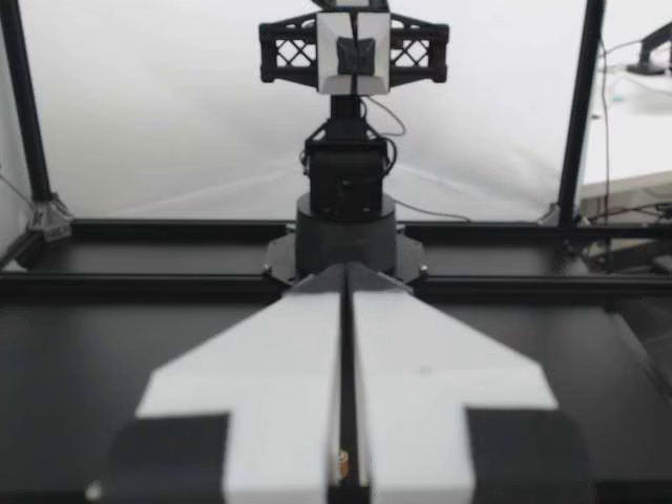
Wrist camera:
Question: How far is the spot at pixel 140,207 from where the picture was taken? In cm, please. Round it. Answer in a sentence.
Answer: The distance from the camera to the spot at pixel 140,207 is 96cm.

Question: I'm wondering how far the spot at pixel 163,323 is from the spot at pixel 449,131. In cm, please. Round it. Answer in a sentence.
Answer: The estimated distance from the spot at pixel 163,323 to the spot at pixel 449,131 is 46cm.

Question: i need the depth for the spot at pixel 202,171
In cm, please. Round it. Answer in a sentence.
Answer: From the lens, the spot at pixel 202,171 is about 94cm away.

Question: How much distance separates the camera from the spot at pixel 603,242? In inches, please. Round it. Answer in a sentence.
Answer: From where the picture was taken, the spot at pixel 603,242 is about 37in away.

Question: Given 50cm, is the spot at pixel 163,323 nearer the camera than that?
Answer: no

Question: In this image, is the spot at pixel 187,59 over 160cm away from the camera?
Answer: no

